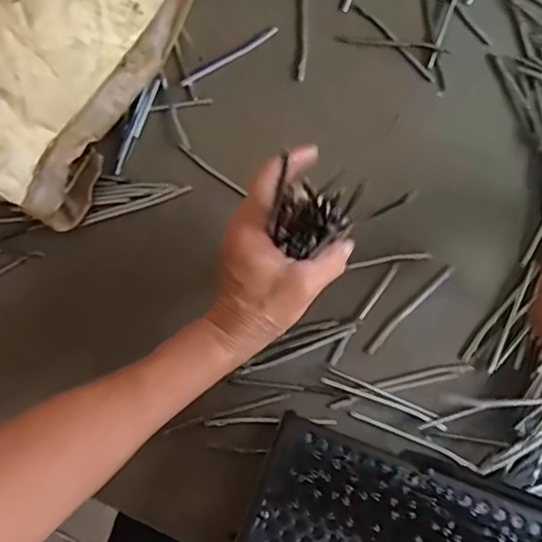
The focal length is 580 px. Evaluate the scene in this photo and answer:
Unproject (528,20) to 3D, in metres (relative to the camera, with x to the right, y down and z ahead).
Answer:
(0.243, -0.236, 0.544)

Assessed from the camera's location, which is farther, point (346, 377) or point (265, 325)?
point (346, 377)

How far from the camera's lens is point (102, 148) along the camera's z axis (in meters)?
0.511

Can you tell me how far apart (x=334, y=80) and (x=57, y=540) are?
0.796 m

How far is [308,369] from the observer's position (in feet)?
1.557

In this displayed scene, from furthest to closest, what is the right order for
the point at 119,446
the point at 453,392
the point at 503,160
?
the point at 503,160
the point at 453,392
the point at 119,446

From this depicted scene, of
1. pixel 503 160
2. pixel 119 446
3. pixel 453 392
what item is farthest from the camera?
pixel 503 160

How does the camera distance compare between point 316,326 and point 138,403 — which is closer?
point 138,403

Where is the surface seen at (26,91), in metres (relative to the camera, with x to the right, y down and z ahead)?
(-0.193, -0.142, 0.456)

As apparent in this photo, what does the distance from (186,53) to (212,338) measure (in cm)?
30.1

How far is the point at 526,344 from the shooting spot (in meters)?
0.474

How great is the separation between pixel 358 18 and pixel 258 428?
391mm

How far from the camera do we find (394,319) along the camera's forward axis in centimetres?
48.8

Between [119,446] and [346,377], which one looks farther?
[346,377]

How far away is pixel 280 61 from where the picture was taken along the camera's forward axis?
1.795ft

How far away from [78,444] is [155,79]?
33.6cm

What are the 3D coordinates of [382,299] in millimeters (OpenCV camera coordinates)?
(95, 24, 491)

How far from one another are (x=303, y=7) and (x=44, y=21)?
0.244 meters

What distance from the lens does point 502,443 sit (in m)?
0.451

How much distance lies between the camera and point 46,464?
1.107ft

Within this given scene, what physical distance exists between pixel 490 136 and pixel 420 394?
24.5 cm

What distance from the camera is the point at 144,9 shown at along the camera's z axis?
0.494 m

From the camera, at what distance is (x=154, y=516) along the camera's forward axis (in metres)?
0.447
